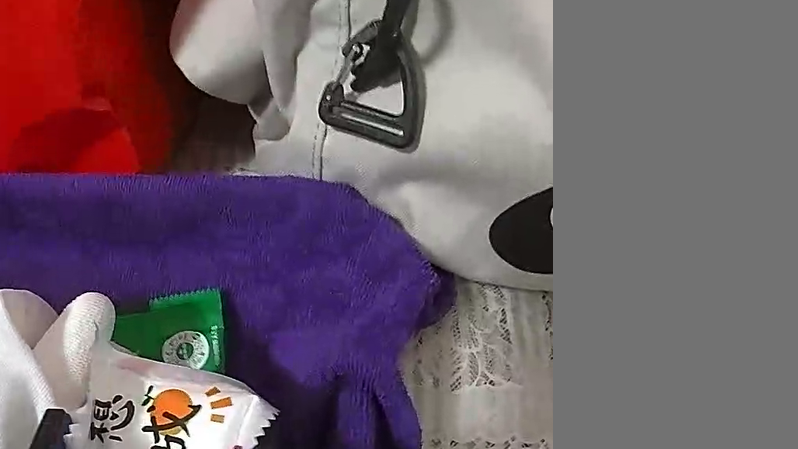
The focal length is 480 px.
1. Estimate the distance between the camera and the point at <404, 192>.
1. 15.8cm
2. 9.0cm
1
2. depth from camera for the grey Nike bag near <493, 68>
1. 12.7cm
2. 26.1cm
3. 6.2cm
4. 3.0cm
1
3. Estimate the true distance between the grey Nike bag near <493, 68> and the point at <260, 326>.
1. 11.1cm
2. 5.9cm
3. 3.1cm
1
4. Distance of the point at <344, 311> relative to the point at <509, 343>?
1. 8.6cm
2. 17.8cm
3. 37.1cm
1
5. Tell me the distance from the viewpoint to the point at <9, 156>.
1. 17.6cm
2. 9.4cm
1
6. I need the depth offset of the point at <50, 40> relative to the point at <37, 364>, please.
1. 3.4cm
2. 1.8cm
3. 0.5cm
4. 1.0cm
1
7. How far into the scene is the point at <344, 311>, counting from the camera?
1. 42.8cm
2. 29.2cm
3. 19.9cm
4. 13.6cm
4
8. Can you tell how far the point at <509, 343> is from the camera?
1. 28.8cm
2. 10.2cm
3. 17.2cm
3
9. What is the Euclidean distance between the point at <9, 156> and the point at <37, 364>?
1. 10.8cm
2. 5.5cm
1
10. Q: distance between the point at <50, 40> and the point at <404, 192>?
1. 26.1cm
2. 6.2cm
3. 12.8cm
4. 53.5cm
3
